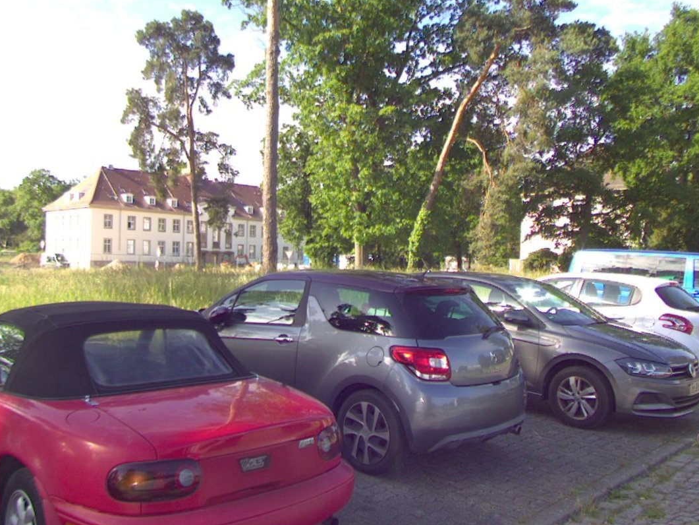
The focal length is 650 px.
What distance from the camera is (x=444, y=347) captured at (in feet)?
15.9

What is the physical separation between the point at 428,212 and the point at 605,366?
3750 cm

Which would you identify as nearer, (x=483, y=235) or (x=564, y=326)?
(x=564, y=326)

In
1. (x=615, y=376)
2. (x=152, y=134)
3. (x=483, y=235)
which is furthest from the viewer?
(x=152, y=134)

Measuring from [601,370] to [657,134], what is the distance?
49313mm

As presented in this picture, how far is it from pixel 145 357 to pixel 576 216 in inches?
1978

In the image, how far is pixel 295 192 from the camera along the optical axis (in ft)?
236

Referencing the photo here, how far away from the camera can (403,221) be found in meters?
45.1

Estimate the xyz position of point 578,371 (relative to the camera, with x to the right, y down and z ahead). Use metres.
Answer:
(2.27, 1.05, 6.80)

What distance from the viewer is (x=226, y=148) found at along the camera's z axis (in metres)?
54.0

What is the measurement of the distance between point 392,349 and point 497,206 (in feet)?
127

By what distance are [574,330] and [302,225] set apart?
6659 cm

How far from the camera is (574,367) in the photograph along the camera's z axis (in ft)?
22.5

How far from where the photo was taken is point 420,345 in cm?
473

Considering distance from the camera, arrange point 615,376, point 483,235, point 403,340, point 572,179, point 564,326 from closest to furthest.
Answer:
point 403,340, point 615,376, point 564,326, point 483,235, point 572,179

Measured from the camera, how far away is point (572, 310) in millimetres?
7608

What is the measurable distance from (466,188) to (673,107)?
3189cm

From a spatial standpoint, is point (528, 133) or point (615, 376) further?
point (528, 133)

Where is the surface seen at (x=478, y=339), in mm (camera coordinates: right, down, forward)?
(950, 558, 5001)

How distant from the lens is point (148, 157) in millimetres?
53483

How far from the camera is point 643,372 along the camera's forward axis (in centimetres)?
645

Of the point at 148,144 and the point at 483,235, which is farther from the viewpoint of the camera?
the point at 148,144

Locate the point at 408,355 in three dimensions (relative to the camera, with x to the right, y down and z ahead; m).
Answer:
(0.41, 0.65, 4.80)
